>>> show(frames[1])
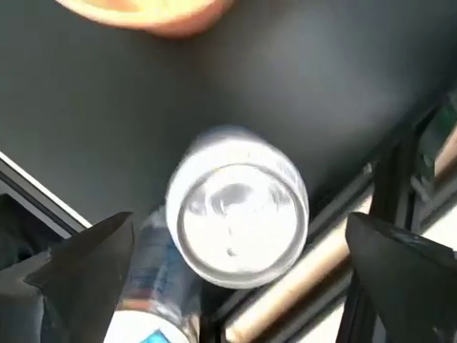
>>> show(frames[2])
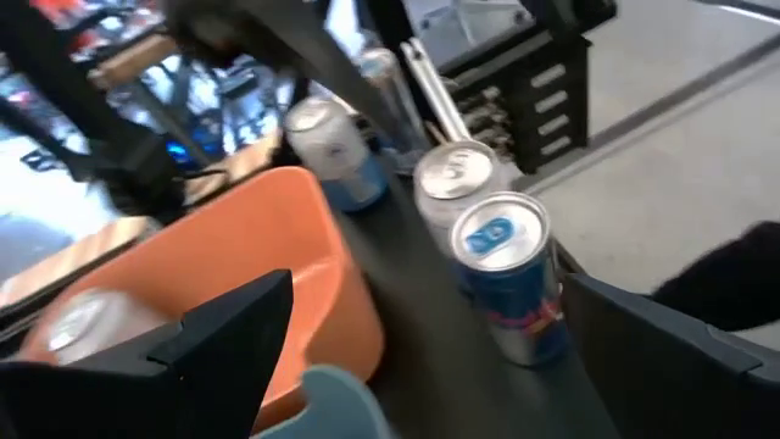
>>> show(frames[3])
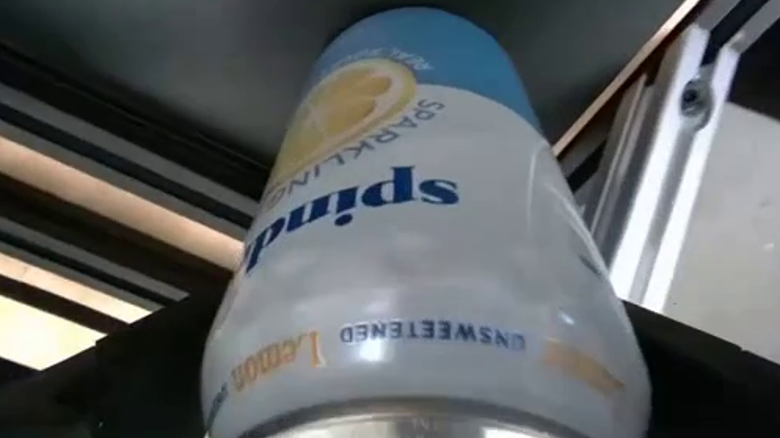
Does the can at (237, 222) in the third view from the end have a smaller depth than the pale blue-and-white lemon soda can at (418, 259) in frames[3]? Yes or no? no
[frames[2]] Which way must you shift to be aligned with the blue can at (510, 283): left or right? right
